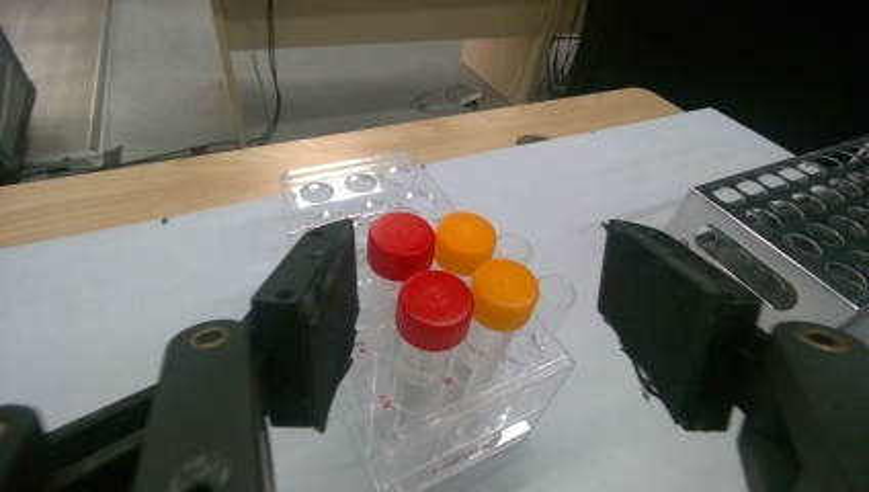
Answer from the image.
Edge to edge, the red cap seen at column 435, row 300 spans 20mm.
